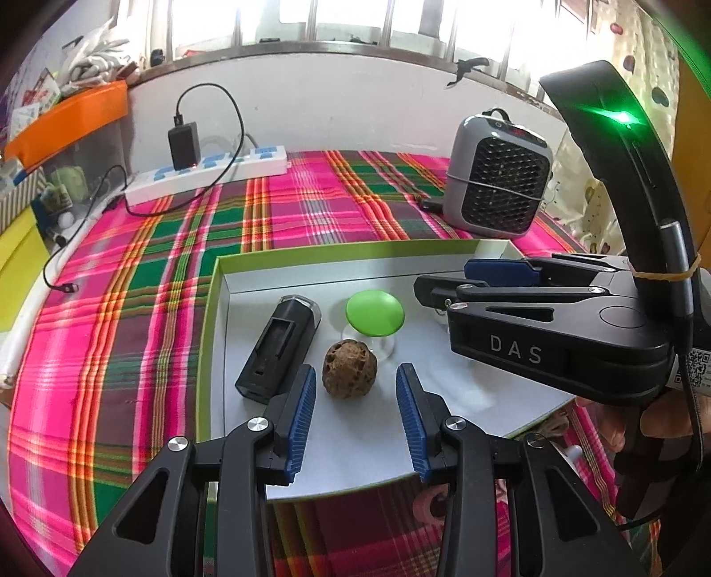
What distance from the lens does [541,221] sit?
35.7 centimetres

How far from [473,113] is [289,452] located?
65.3cm

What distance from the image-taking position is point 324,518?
0.101 m

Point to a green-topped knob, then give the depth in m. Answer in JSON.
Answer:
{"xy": [374, 311], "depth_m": 0.149}

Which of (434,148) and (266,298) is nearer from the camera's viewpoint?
(266,298)

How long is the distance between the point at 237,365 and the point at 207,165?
31.5 cm

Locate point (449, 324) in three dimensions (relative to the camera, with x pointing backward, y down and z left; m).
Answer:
(-0.098, 0.008, -0.036)

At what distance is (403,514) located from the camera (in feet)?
0.343

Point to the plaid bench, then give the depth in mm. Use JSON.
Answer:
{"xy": [133, 310], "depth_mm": 167}

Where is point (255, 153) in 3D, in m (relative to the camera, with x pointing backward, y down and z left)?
(-0.343, -0.219, 0.147)

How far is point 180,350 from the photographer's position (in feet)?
0.499

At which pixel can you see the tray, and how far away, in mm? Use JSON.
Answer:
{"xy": [213, 319], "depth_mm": 141}

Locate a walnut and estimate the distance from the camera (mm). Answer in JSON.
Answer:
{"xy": [349, 368], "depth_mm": 130}

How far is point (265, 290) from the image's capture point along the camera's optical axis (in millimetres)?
191

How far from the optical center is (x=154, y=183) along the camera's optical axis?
0.919 ft

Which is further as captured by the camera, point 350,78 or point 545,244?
point 350,78

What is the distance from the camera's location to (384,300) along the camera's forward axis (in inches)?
6.10

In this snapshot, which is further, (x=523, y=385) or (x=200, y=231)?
(x=200, y=231)

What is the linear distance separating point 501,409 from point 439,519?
0.256 feet

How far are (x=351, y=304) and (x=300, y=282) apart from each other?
5.9 cm

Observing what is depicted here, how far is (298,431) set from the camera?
81 mm

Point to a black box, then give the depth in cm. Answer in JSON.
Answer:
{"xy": [277, 345], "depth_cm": 13.8}
